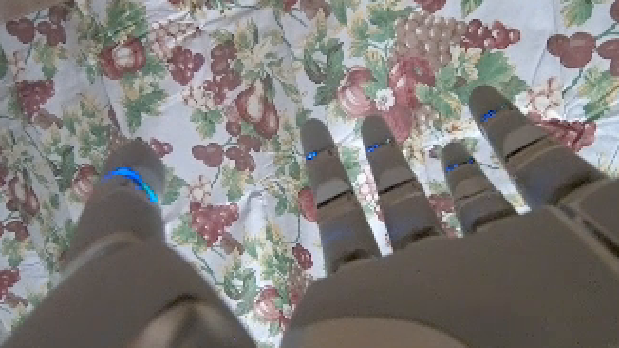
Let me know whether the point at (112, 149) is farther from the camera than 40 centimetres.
yes
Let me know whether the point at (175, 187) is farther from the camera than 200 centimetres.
no
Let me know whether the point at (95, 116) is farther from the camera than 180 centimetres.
no
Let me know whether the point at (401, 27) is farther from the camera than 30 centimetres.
yes
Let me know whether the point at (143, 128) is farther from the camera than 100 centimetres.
no
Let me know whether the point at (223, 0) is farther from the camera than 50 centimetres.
yes
